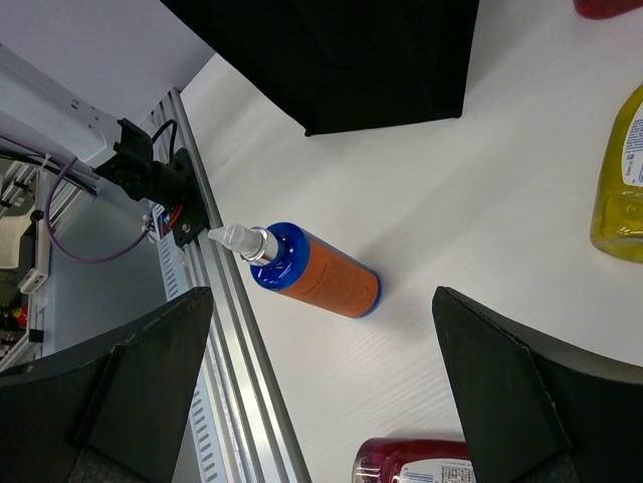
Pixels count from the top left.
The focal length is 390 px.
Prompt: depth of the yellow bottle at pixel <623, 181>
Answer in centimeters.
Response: 27 cm

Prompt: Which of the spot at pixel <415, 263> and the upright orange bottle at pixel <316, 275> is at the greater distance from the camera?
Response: The spot at pixel <415, 263>

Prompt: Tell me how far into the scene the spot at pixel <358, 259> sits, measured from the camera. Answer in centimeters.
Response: 43 cm

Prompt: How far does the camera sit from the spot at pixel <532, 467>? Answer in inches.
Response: 3 in

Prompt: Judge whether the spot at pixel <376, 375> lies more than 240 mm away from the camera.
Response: Yes

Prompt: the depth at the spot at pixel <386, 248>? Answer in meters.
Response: 0.41 m

